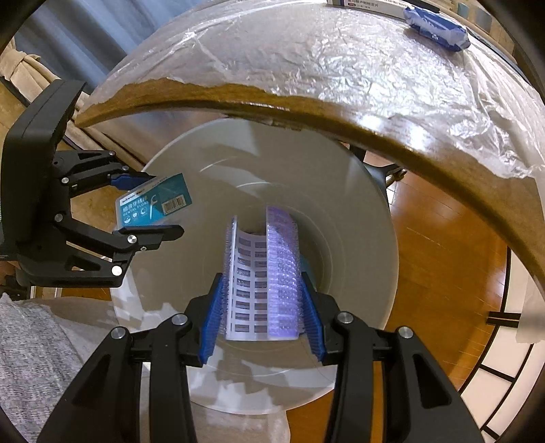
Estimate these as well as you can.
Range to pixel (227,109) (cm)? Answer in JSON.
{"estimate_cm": 9.6}
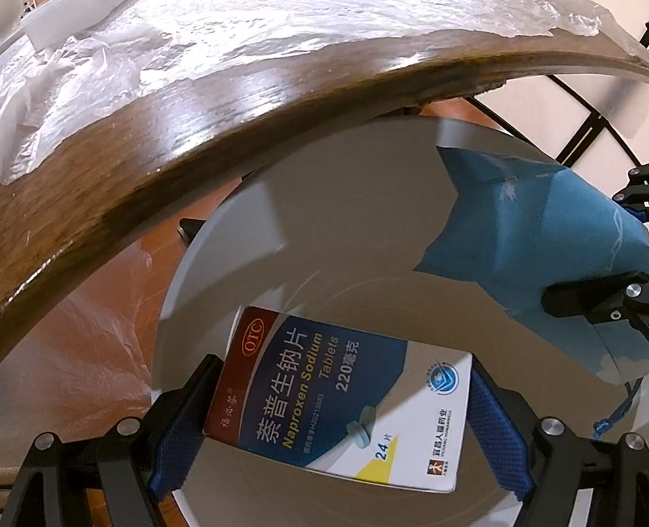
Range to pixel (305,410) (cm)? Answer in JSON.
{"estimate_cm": 8.2}
